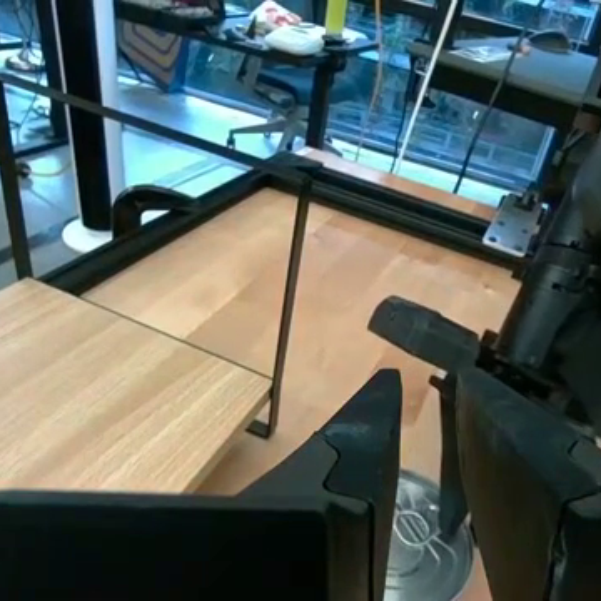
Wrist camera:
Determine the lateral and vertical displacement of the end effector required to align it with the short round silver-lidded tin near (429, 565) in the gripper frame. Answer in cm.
right by 1.7, down by 15.6
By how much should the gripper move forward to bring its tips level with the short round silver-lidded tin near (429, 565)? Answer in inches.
4.4
